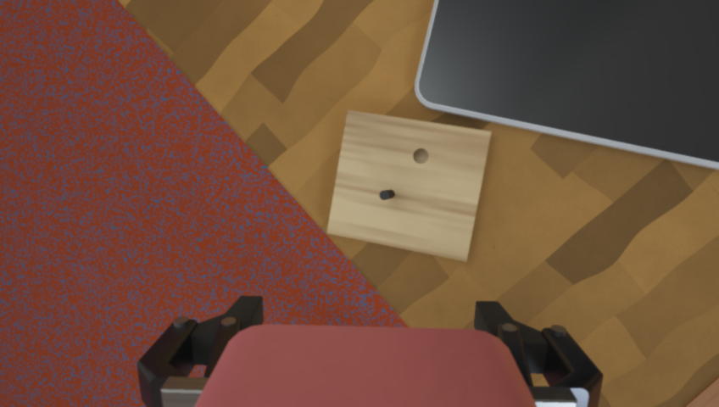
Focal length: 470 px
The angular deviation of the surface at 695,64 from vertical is 90 deg.
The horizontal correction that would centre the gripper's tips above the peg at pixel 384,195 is 42mm.
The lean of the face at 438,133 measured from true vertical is 90 deg.
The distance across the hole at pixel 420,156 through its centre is 7mm.
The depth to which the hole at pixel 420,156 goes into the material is 6mm.
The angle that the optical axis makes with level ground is 78 deg.
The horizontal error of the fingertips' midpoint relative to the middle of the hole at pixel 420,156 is 61mm.
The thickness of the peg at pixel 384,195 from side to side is 4mm.
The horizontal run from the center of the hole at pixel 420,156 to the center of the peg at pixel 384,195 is 22mm.
